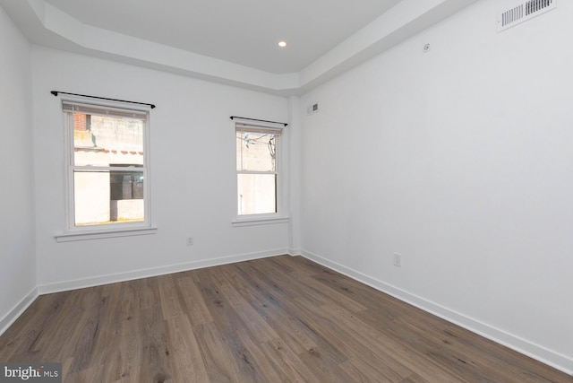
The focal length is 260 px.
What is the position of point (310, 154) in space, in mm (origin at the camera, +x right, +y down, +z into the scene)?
(372, -575, 4078)

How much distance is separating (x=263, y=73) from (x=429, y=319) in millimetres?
3651

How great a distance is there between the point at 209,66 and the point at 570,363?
4324 mm

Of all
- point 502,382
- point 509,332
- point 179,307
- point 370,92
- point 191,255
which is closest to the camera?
point 502,382

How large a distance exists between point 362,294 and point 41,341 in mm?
2768

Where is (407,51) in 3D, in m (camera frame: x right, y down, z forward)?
(1.21, -1.39, 2.59)

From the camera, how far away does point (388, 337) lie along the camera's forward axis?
2.00 metres

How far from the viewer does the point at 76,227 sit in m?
3.01

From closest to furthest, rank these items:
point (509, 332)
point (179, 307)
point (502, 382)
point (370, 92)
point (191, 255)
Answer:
point (502, 382) → point (509, 332) → point (179, 307) → point (370, 92) → point (191, 255)

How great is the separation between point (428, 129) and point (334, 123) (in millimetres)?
1376

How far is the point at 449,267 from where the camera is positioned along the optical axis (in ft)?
7.44

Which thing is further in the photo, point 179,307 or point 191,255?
point 191,255

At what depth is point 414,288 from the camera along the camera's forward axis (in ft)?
8.39

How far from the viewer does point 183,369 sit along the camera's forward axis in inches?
65.3

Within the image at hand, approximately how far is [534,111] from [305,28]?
7.19 feet

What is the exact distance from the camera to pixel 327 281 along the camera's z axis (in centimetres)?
316

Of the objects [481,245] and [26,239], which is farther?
[26,239]

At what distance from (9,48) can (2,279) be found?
1951mm

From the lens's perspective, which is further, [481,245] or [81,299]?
[81,299]

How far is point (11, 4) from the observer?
82.3 inches

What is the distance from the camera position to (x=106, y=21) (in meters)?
2.71

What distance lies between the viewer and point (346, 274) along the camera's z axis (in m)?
3.36

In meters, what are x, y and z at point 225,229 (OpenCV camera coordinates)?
(-0.91, 0.56, 3.84)
